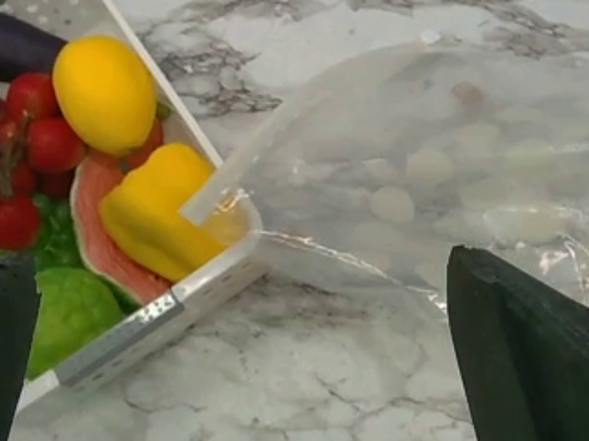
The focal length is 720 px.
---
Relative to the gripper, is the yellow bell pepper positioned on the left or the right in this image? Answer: Left
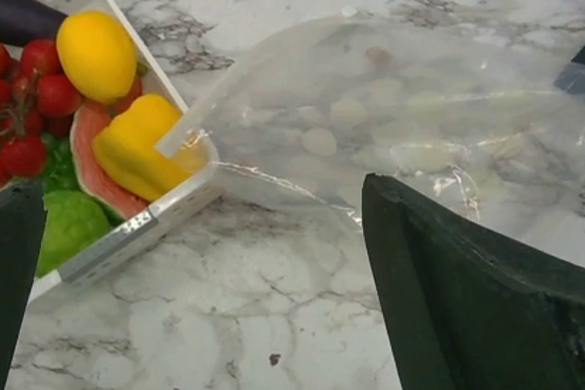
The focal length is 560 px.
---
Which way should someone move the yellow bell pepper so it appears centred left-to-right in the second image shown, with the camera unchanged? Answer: Right
